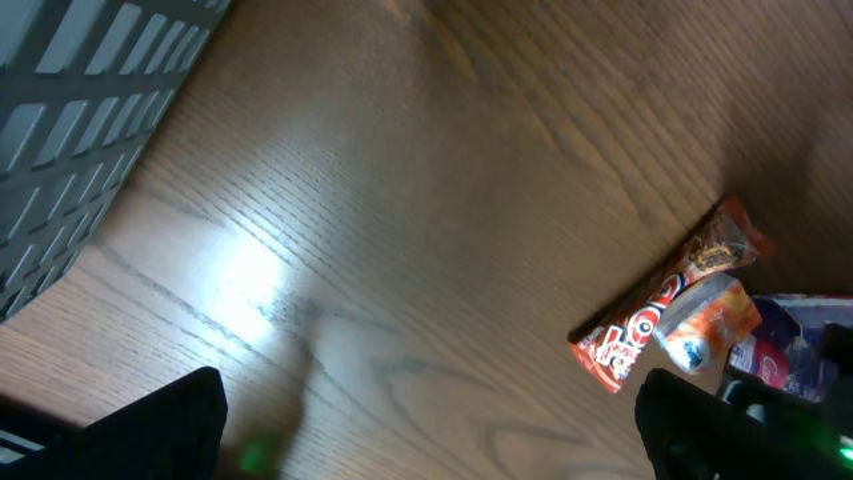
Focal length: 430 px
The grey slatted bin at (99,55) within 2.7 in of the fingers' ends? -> No.
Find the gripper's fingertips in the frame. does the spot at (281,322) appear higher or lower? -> Higher.
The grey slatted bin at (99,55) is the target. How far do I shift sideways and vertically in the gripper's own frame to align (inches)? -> 4.5 in left, 2.5 in up.
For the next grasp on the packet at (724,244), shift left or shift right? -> right
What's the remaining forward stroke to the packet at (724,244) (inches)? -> Approximately 8.6 in.
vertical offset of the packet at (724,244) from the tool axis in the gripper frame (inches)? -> 2.8 in down.
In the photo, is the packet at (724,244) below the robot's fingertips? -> No.
